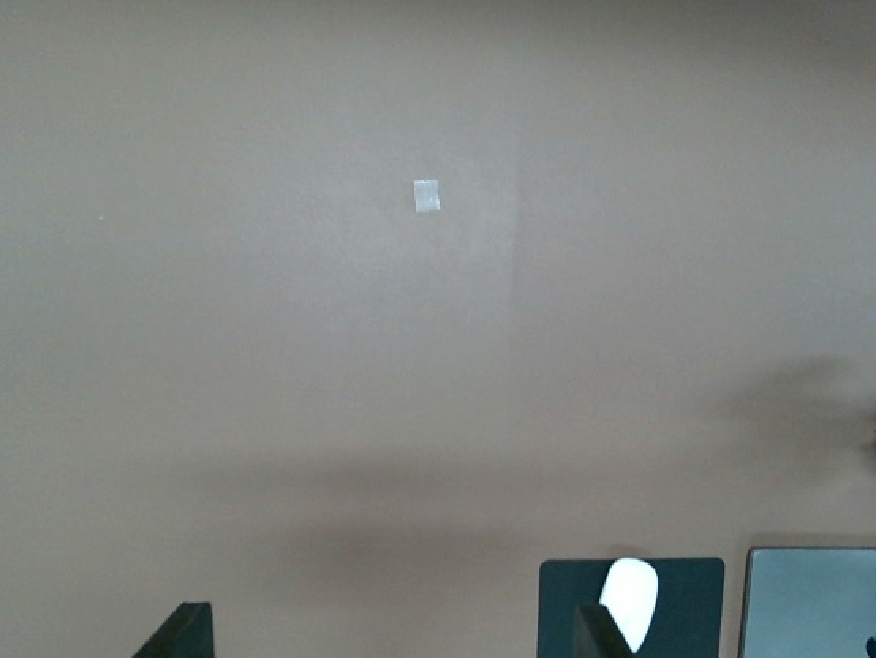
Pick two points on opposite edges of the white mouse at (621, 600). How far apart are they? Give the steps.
Real span ≈ 6.0 cm
Edge pixels: (601, 593), (653, 611)
Span in pixels = √((653 − 601)² + (611 − 593)²) = 55 px
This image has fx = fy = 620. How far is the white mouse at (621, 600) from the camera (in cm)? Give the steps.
Depth = focal length × real span / span in pixels = 620 × 6.0 / 55 = 67.6 cm
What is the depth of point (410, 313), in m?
0.627
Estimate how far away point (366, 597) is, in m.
0.663
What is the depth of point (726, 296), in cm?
63.8
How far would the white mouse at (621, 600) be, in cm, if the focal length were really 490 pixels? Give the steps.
Depth = focal length × real span / span in pixels = 490 × 6.0 / 55 = 53.5 cm
